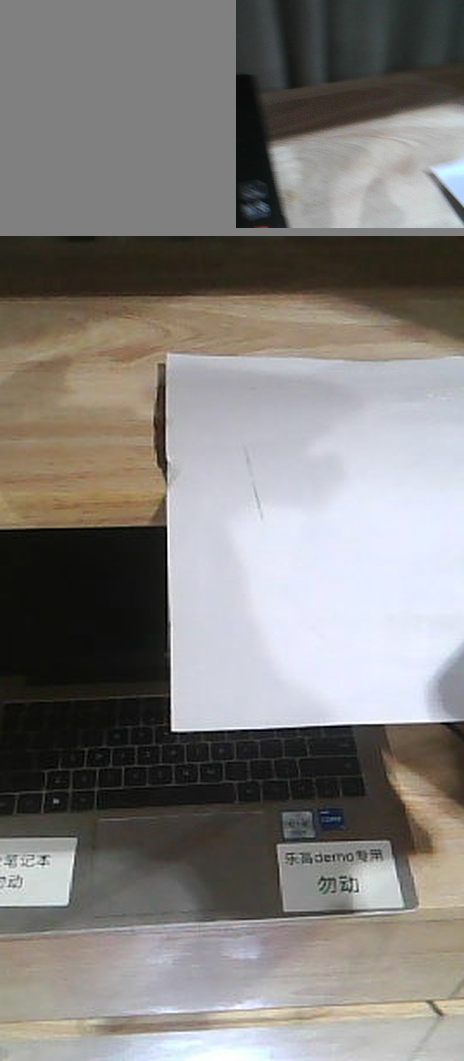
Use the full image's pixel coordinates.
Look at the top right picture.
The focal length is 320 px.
Question: I want to know how far the grey curtain at pixel x=381, y=18 is from the spot at x=375, y=9. Give it in cm. Reply in plain English.
Answer: About 1.7 cm, straight-line.

Question: Which object has the greater depth, the spot at x=396, y=169 or the grey curtain at pixel x=381, y=18? Reply in plain English.
Answer: The grey curtain at pixel x=381, y=18, by depth.

Question: How far apart, point to point, are the spot at x=241, y=80 and the spot at x=306, y=126, in cm? Reply in plain English.
Answer: Close to 10.9 cm.

Question: Distance from camera to the spot at x=241, y=80: does it exceed 20 cm?
Answer: Yes.

